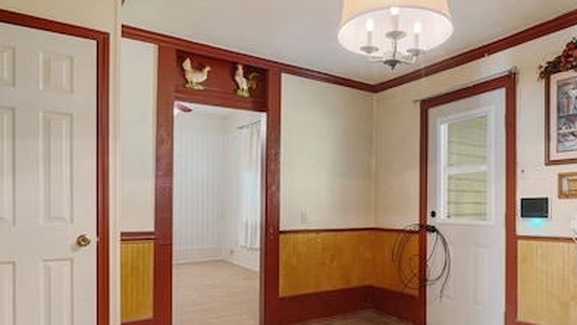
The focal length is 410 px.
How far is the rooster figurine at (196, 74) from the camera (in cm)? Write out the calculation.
Endpoints: (181, 66), (208, 76)
Real span: about 25.2 cm
Apparent span = sqrt((208 - 181)^2 + (76 - 66)^2) = 29 px
Distance = focal length * real span / apparent span = 410 * 25.2 / 29 = 356.3 cm
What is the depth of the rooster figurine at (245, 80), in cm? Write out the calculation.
Endpoints: (241, 64), (241, 96)
Real span: about 30.3 cm
Apparent span = 96 - 64 = 32 px
Distance = focal length * real span / apparent span = 410 * 30.3 / 32 = 388.2 cm
